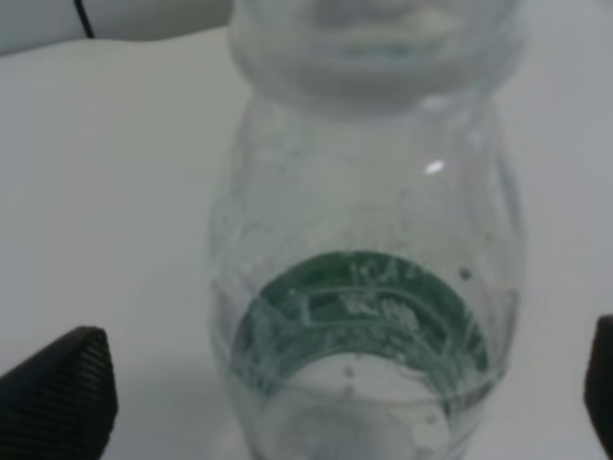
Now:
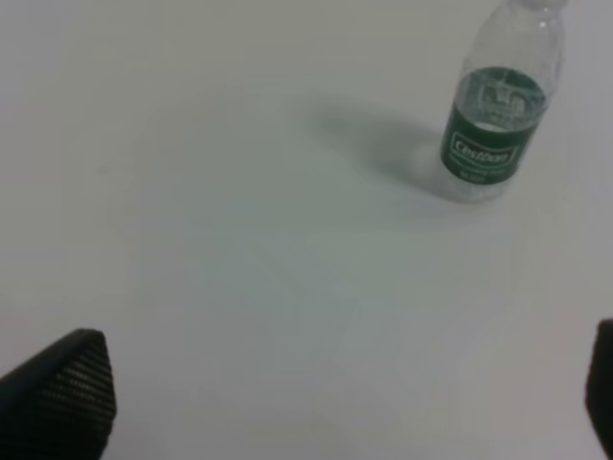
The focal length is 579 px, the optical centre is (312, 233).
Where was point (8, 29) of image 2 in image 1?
out of view
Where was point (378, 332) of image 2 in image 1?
out of view
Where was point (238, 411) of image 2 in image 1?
out of view
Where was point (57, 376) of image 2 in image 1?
on the gripper
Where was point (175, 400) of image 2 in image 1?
out of view
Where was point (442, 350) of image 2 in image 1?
out of view
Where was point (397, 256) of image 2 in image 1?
out of view
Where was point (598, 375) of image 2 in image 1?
on the gripper
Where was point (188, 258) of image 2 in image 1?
out of view
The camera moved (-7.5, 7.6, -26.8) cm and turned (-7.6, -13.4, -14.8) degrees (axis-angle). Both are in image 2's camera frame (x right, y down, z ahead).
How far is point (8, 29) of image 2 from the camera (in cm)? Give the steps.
In image 1: out of view, so can't triangulate
Depth ≈ 54.2 cm
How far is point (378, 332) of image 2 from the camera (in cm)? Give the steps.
In image 1: out of view, so can't triangulate
Depth ≈ 36.2 cm
